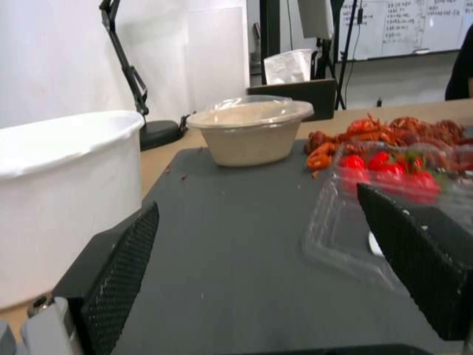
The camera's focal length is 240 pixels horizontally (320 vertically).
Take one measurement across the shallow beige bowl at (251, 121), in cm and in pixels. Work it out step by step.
Actual size ≈ 11.8 cm
Opposite edges: (248, 96), (257, 165)
Size in pixels = sqrt((257 - 248)^2 + (165 - 96)^2) = 70 px
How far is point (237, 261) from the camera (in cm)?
20.9
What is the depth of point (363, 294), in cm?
16.6
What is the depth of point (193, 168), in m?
0.412
